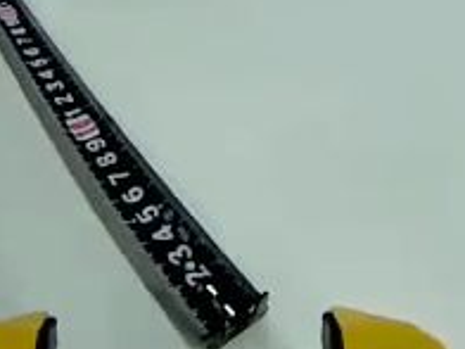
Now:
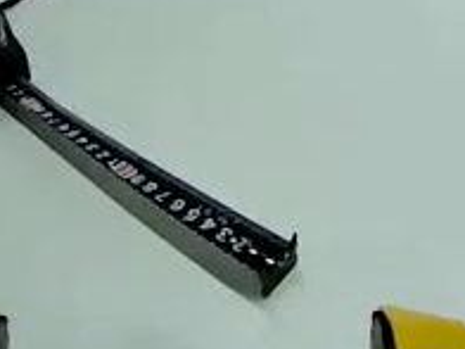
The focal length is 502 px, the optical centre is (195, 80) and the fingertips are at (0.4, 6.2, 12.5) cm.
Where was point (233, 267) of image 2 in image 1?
[180, 310]
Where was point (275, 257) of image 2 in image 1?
[237, 307]
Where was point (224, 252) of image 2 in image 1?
[172, 284]
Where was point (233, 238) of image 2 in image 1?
[190, 263]
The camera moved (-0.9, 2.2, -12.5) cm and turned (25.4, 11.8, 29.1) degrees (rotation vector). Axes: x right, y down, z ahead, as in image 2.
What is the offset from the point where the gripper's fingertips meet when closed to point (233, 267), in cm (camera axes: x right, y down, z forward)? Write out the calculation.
In image 1: (180, 310)
Lens distortion: large, but it has little effect on this depth
Without the rotation = (180, 310) rotated by (-25.4, -11.8, -29.1) degrees = (284, 664)
Disparity in y = 664 − 267 = 397 px
Pixels from centre = 664 − 80 = 584 px
Depth = (focal length × move down − pixels from centre × move ahead) / disparity = (502 × 2.2 − 584 × (-12.5)) / 397 = (1104.4 − (-7300)) / 397 = 8404.4 / 397 = 21.2 cm
Right of the camera ≈ 1.7 cm
Down from the camera ≈ 8.3 cm
Offset = (right, down, depth) − fingertips = (1.7, 8.3, 21.2) − (0.4, 6.2, 12.5) = (1.3, 2.1, 8.7) cm
Between the fingers? no
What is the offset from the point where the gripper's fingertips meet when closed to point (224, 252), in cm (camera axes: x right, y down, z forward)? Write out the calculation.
In image 1: (172, 284)
Lens distortion: large, but it has little effect on this depth
Without the rotation = (172, 284) rotated by (-25.4, -11.8, -29.1) degrees = (255, 629)
Disparity in y = 629 − 252 = 377 px
Pixels from centre = 629 − 80 = 549 px
Depth = (focal length × move down − pixels from centre × move ahead) / disparity = (502 × 2.2 − 549 × (-12.5)) / 377 = (1104.4 − (-6862.5)) / 377 = 7966.9 / 377 = 21.1 cm
Right of the camera ≈ 1.2 cm
Down from the camera ≈ 7.6 cm
Offset = (right, down, depth) − fingertips = (1.2, 7.6, 21.1) − (0.4, 6.2, 12.5) = (0.8, 1.4, 8.6) cm
Between the fingers? no
